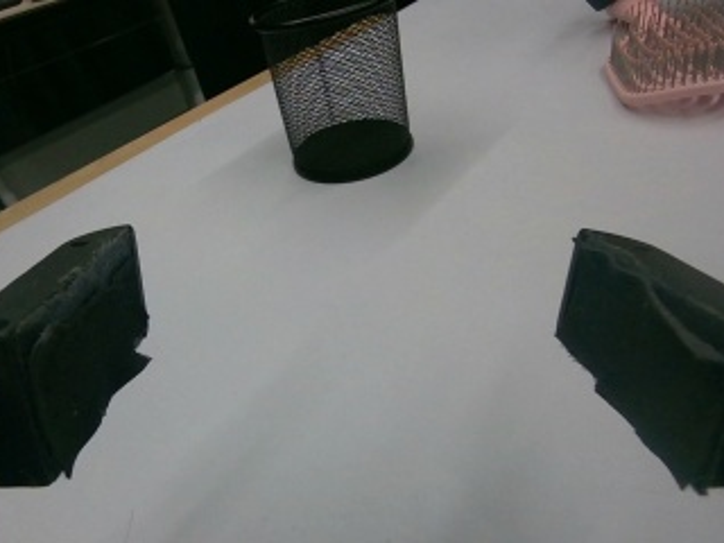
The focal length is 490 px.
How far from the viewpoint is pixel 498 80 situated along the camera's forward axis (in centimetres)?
40.4

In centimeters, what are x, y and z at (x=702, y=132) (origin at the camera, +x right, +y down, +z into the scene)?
(19.2, -7.9, 29.5)

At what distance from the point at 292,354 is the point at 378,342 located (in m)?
0.037

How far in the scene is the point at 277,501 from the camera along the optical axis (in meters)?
0.158

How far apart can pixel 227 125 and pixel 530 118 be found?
25.9 centimetres

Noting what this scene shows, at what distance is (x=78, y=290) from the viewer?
0.242ft

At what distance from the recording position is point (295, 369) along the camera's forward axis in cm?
20.1

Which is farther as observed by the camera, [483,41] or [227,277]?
[483,41]

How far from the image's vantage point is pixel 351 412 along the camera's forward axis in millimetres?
181

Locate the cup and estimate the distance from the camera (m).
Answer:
(345, 91), 0.286 m

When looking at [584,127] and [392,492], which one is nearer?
[392,492]

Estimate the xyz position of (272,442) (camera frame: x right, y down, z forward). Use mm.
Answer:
(-33, 62, 176)

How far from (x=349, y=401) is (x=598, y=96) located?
29.3 cm

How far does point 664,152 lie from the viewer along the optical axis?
0.284m

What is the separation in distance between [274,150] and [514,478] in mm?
296

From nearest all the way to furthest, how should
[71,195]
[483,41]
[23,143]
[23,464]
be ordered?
[23,464] → [71,195] → [483,41] → [23,143]

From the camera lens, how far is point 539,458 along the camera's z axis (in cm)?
15.8

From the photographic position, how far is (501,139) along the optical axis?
328 mm

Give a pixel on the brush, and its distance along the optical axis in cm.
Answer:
(691, 53), 31.9 cm
